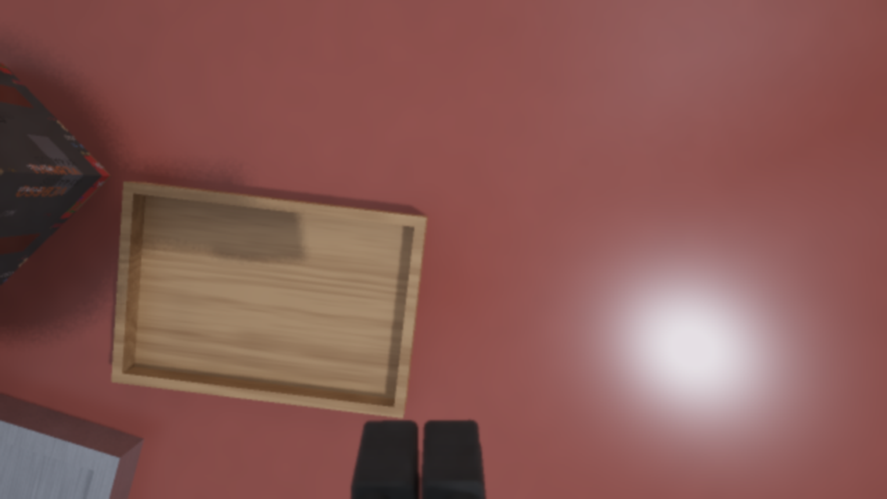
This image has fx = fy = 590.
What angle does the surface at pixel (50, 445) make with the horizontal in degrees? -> 1
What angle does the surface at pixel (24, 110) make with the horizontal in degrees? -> 90
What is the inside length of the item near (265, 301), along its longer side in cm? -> 9.5
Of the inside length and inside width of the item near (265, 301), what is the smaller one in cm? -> 6.3
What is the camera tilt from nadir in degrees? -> 6
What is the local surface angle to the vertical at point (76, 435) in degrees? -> 1
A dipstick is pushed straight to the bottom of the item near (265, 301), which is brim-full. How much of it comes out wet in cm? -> 0.8
